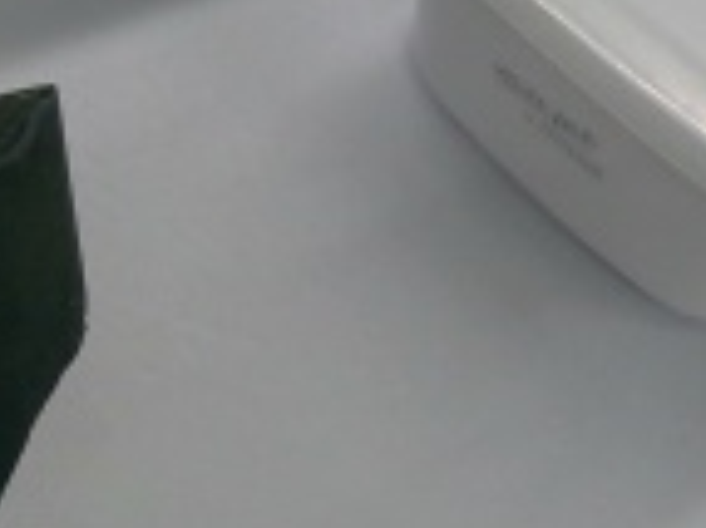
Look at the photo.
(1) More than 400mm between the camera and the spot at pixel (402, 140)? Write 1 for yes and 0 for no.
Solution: 0
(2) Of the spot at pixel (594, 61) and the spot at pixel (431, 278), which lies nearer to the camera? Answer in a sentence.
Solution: That would be the spot at pixel (594, 61).
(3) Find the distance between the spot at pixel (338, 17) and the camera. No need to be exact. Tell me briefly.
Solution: Approximately 249mm.
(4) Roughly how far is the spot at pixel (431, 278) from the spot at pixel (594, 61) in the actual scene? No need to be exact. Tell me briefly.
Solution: Estimated: 65mm.
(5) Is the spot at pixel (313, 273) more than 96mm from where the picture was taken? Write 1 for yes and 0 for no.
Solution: 1
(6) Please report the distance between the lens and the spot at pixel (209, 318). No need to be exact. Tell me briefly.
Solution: Depth: 217mm.
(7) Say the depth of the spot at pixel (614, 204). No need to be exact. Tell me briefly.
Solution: About 201mm from the camera.
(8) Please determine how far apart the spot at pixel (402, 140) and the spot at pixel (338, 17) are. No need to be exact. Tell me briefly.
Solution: 36mm
